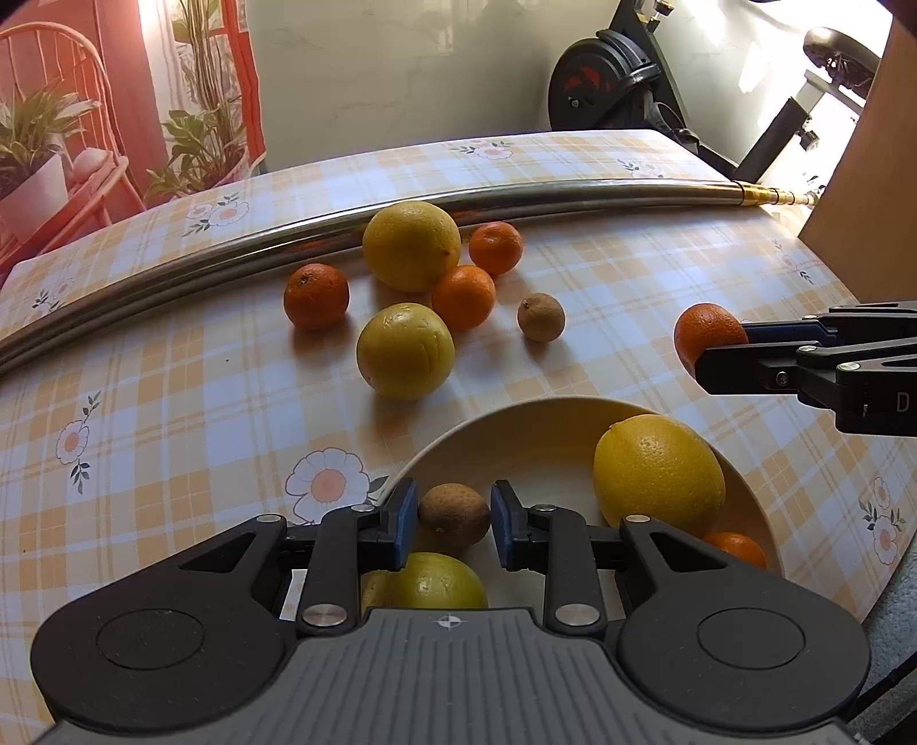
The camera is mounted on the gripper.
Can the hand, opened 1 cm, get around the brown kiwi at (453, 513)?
No.
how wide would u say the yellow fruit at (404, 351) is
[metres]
Approximately 0.046 m.
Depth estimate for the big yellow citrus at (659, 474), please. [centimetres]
Approximately 14.7 cm.
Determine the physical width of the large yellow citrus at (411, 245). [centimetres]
Approximately 5.6 cm.
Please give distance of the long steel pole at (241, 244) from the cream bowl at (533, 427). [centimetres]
Approximately 21.8 cm.
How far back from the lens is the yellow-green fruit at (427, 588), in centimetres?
Approximately 12.4 cm.
